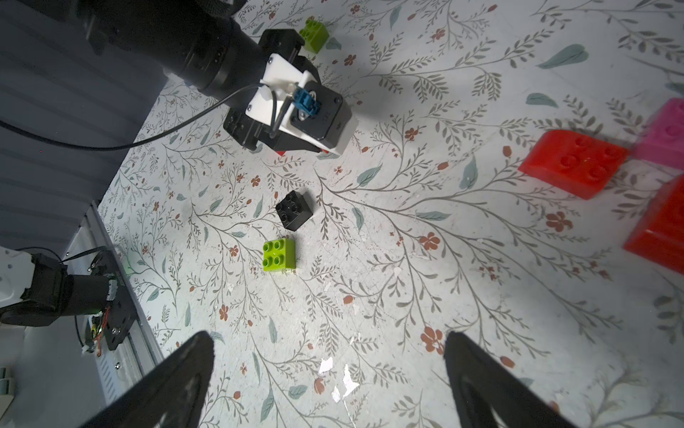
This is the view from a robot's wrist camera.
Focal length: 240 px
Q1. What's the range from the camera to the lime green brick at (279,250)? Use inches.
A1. 11 in

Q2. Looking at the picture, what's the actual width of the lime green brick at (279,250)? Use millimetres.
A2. 37 mm

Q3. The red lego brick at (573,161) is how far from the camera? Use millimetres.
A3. 166 mm

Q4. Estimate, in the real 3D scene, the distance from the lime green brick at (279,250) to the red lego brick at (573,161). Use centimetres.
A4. 26 cm

